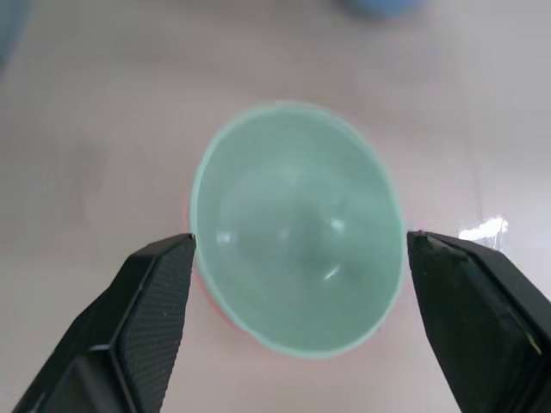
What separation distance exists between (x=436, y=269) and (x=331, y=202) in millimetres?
149

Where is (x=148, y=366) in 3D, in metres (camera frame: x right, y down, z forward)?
(-0.024, 0.032, 0.067)

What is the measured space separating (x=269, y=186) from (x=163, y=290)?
6.26 inches

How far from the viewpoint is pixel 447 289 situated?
78 millimetres

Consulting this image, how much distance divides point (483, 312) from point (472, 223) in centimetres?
30.1

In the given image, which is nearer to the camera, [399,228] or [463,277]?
[463,277]

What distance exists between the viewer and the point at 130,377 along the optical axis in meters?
0.060

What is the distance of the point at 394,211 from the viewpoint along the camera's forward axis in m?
0.204

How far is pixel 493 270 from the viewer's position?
0.068 meters

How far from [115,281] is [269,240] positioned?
16.3 cm

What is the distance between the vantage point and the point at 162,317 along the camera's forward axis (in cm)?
7.5

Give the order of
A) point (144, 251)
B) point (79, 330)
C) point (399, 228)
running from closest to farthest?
point (79, 330), point (144, 251), point (399, 228)

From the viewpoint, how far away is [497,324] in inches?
2.41

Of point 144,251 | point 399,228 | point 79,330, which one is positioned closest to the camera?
point 79,330

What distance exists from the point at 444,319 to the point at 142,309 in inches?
2.64

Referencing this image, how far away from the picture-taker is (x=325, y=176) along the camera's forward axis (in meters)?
0.225

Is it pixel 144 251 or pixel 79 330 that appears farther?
pixel 144 251

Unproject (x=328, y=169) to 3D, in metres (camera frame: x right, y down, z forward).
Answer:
(0.038, -0.024, 0.221)

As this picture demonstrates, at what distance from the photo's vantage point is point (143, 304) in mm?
65

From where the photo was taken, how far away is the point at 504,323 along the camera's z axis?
0.197 ft

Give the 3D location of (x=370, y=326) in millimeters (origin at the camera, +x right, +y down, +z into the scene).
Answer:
(51, 61, 172)

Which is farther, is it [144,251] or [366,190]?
[366,190]

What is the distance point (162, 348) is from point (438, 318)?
6.5 centimetres
